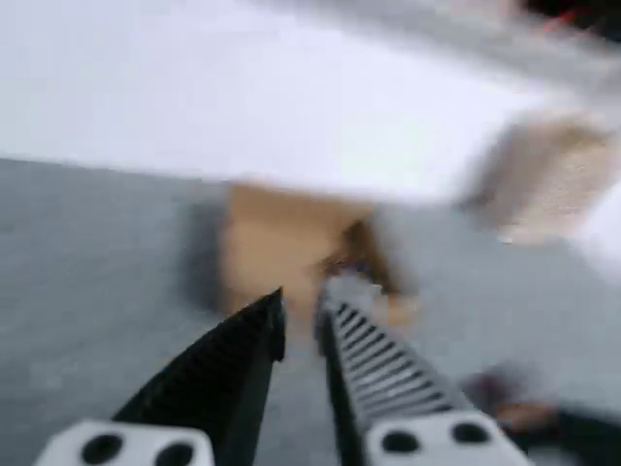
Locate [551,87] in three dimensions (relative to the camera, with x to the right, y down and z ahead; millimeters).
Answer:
(305, -182, 555)

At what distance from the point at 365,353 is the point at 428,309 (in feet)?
1.10

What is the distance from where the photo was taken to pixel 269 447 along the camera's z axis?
266 millimetres

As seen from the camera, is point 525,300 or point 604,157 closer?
point 525,300

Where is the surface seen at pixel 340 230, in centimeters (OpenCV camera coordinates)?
(3.3, -0.2, 48.3)

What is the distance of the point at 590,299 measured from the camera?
1.741ft

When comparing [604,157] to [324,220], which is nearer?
[324,220]

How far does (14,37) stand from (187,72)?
0.466ft

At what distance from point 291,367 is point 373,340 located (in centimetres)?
22.5

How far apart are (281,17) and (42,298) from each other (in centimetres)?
31.2

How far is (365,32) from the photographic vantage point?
0.44m

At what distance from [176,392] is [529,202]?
603 millimetres

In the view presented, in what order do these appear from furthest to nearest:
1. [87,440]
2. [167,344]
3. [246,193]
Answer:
[246,193] → [167,344] → [87,440]

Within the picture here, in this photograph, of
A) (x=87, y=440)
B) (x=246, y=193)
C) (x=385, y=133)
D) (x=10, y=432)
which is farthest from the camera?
(x=385, y=133)

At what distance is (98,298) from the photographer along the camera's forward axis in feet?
1.02

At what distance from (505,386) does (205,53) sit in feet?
1.32

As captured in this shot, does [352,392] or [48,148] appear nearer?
[352,392]

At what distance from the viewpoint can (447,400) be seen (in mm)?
83

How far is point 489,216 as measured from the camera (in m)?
0.63

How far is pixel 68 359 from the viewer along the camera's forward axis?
27.1cm

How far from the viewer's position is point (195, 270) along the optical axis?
0.36 metres

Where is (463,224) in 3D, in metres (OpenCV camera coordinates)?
(0.203, -0.010, 0.582)

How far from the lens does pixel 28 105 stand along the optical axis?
0.40 meters
